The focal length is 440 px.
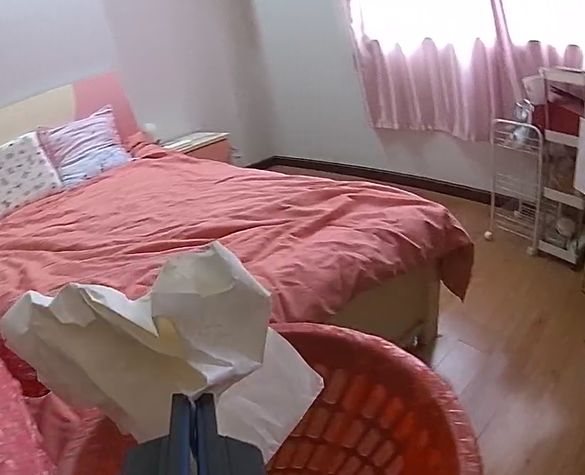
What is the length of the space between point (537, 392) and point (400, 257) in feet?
2.12

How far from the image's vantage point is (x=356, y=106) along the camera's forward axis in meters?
2.81

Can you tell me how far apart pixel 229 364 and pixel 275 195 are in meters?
1.32

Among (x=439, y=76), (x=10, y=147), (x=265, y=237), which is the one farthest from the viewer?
(x=439, y=76)

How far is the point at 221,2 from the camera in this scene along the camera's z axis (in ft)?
9.70

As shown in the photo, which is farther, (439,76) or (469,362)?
(439,76)

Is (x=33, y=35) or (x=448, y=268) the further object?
(x=33, y=35)

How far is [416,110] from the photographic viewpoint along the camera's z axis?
245.3 centimetres

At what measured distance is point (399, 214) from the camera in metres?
1.16

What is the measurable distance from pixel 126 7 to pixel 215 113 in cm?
102.6

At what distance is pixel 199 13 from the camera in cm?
285.6

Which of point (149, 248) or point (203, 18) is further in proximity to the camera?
point (203, 18)

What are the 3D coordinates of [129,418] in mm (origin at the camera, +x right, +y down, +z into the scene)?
(-49, 56, 119)

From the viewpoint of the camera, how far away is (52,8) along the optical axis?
211.8cm

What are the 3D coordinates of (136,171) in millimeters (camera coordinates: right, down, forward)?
(-770, -347, 2083)

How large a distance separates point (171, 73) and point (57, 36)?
2.753ft

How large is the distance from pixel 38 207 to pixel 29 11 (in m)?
1.30

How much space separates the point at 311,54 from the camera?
9.381ft

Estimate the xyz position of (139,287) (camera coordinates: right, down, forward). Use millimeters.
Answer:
(-367, 116, 995)

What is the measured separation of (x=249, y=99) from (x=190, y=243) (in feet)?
7.79

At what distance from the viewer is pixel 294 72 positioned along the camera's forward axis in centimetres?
303.4

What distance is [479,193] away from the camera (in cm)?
240.0

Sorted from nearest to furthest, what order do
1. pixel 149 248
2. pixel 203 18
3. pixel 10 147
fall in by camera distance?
1. pixel 149 248
2. pixel 10 147
3. pixel 203 18
